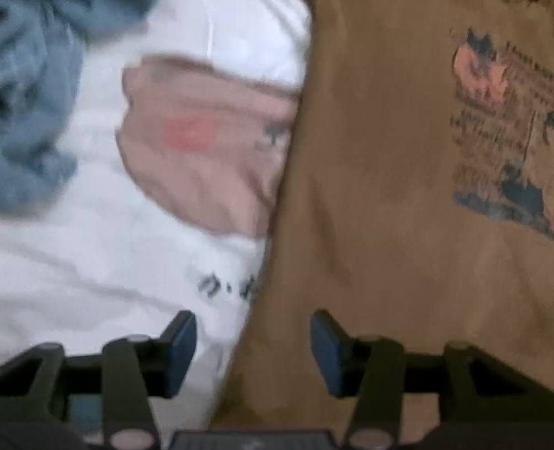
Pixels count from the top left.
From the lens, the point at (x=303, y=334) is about 28.2cm away.
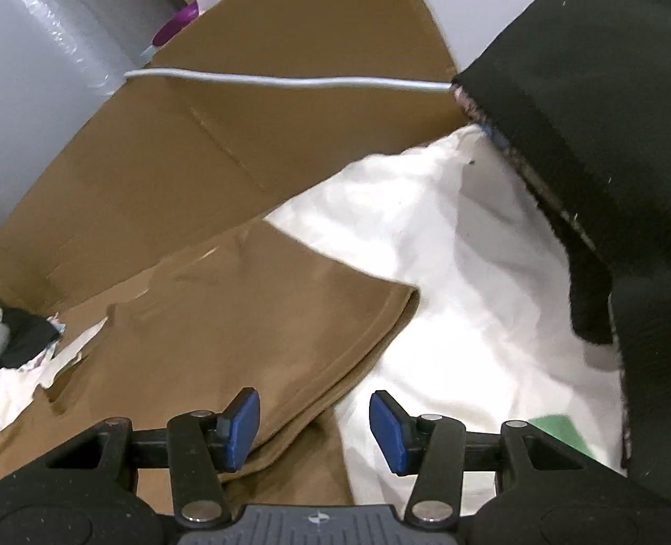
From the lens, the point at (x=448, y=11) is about 28.1cm away.
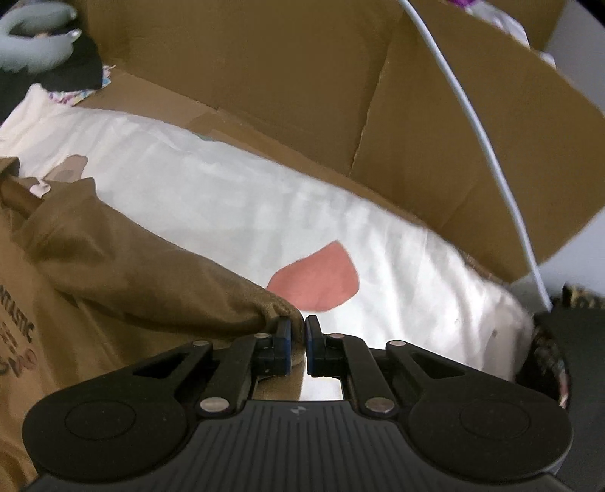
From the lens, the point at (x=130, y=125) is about 27.8cm away.
